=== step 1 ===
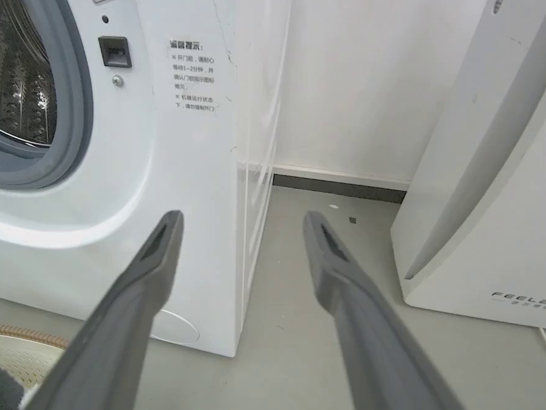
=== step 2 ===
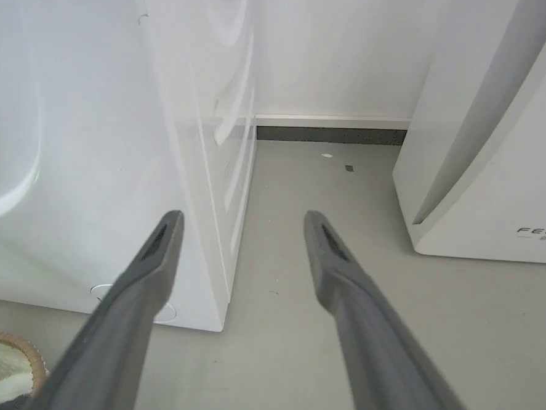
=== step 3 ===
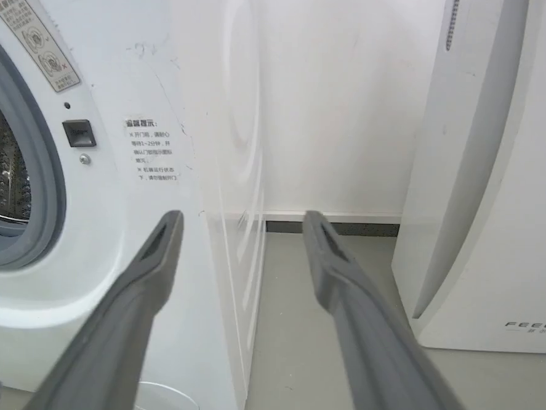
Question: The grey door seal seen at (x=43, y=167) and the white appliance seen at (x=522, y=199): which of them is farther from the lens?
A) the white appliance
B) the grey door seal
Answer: A

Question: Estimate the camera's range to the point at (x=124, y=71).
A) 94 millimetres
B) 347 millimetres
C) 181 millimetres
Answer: C

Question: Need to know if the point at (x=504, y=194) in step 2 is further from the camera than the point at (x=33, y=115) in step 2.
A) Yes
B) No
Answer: A

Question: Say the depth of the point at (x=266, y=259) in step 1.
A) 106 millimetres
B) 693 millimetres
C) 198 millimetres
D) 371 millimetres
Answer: B

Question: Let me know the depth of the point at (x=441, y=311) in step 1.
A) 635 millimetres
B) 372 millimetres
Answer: A

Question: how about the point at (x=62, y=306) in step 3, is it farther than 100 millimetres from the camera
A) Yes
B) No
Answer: A

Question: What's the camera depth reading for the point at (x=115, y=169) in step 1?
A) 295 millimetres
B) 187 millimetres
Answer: A

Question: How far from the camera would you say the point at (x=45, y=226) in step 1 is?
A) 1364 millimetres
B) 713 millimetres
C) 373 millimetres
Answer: C

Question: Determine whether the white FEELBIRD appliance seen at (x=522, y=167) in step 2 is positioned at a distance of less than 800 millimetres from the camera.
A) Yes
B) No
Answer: A

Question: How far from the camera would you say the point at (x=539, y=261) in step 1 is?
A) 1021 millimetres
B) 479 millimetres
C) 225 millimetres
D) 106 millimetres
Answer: B

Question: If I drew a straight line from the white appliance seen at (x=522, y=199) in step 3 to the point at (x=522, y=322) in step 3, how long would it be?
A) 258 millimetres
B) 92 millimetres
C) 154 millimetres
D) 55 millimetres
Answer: A

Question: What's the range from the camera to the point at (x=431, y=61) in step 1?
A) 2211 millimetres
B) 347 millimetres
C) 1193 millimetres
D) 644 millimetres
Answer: D

